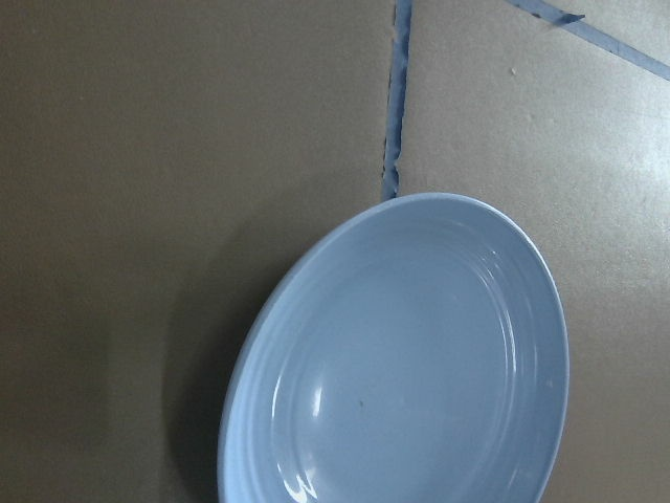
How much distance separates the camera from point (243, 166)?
0.193 m

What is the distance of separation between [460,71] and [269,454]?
204 millimetres

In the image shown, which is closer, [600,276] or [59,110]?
[59,110]

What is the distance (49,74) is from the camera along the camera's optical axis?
0.157 meters

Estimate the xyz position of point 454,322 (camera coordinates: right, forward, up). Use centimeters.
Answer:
(6.2, 25.4, -3.5)

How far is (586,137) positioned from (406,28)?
6.06 inches

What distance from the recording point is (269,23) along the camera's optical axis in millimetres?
195

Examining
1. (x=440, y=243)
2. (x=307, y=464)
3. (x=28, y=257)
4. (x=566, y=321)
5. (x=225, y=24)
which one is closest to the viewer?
(x=28, y=257)

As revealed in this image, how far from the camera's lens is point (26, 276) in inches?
6.17

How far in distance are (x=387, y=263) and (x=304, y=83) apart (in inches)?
3.43

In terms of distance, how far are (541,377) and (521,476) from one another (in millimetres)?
55

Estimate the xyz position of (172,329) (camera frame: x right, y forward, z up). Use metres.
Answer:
(-0.061, 0.182, -0.028)

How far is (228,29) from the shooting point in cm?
18.7

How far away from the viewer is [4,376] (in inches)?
6.10

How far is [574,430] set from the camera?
0.325m

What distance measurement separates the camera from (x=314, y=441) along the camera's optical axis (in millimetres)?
212

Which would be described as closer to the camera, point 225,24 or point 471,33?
point 225,24

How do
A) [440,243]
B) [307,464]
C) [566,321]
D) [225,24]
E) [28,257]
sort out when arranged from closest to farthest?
1. [28,257]
2. [225,24]
3. [307,464]
4. [440,243]
5. [566,321]

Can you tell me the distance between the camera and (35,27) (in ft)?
0.504

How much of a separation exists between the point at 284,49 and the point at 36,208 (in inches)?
4.35

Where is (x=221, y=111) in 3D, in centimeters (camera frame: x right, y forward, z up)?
(-4.4, 18.7, 5.5)

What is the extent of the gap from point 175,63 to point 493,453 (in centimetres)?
25.0

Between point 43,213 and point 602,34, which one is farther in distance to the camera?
point 602,34
